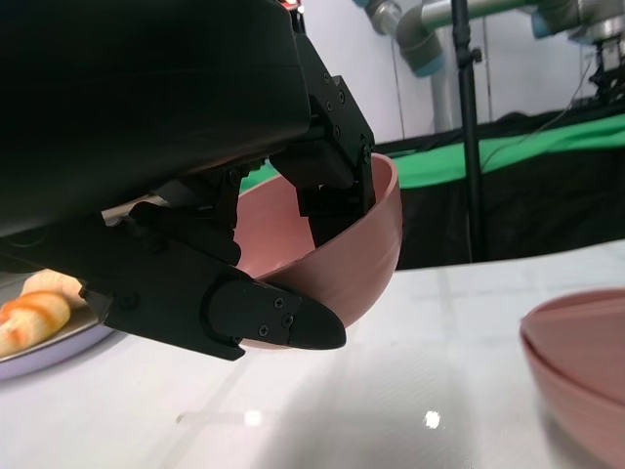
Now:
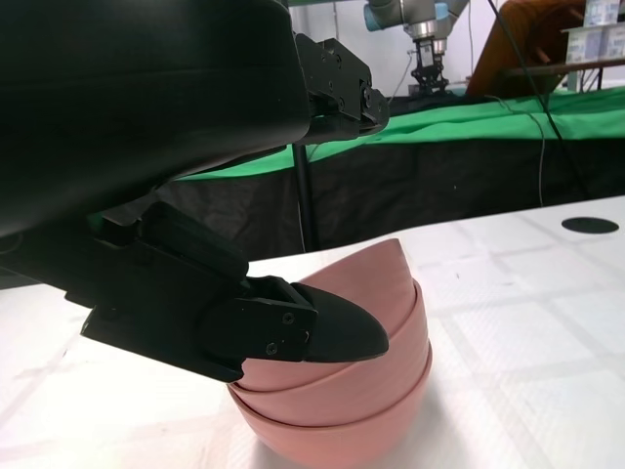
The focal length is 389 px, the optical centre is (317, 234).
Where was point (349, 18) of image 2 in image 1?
[503, 32]
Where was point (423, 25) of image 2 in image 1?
[607, 23]
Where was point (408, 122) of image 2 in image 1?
[602, 126]
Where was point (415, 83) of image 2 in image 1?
[592, 91]
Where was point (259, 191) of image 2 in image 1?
[425, 202]
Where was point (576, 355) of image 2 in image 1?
out of view
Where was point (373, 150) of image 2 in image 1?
[559, 158]
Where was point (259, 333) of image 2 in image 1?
on the gripper
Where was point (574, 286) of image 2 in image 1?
out of view
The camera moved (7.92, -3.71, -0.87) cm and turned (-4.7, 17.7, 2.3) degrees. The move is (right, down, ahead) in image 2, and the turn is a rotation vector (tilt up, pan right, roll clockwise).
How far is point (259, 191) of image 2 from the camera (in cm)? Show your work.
Same point in image 1: (425, 202)
Lens distortion: small
Corrected for the turn = (425, 202) rotated by (4.7, -17.7, -2.3) degrees = (301, 169)
Shift in x = 301 - 259 = 42 px
Pixels from centre = 301 - 317 = -16 px
Depth = (focal length * move right - pixels from centre * move ahead) / shift = (389 * 7.92 - (-16) * (-0.87)) / 42 = (3080.88 - 13.92) / 42 = 3066.96 / 42 = 73.0 cm
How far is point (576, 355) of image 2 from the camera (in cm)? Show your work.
Same point in image 1: out of view, so can't triangulate
Estimated depth ≈ 27.3 cm
